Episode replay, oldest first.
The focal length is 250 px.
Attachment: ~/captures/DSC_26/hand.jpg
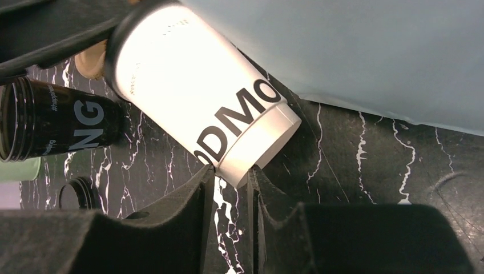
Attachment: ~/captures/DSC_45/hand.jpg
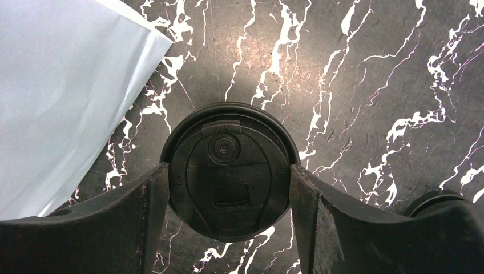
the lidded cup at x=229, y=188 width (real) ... 8.2 cm
